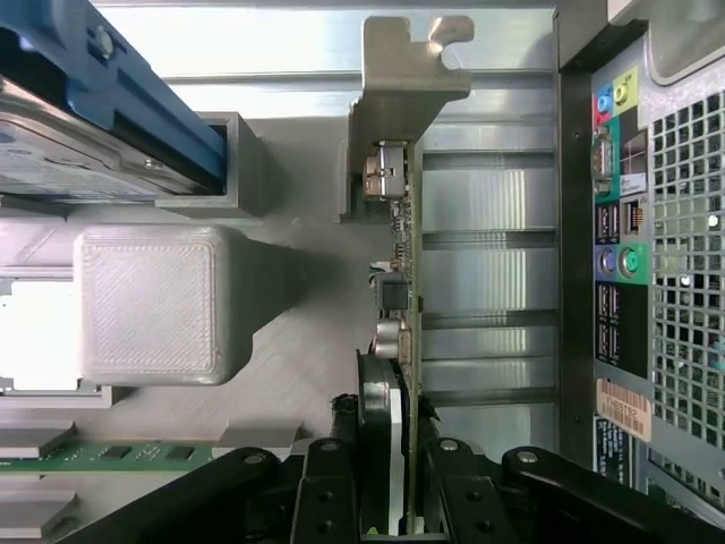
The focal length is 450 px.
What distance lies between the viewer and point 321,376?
21.6cm

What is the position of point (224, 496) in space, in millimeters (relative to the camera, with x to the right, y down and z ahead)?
(-27, 44, 88)

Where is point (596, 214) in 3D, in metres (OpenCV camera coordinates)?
(0.106, -0.028, 0.201)

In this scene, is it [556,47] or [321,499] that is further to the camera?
[556,47]

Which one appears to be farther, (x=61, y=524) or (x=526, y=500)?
(x=61, y=524)

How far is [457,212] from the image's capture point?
219 mm

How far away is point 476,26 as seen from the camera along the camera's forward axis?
0.22 metres

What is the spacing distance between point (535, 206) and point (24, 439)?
26.1cm

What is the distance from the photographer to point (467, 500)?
8.1 cm

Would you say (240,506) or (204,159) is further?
(204,159)

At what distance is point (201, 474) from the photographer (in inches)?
3.65

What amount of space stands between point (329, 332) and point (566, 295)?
0.369 ft

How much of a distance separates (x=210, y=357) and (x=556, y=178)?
18.6 cm

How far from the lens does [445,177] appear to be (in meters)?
0.22

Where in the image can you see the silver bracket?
[402,92]

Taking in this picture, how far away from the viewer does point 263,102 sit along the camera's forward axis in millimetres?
217

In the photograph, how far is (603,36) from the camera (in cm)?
17.2

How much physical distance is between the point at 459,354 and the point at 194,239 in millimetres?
172
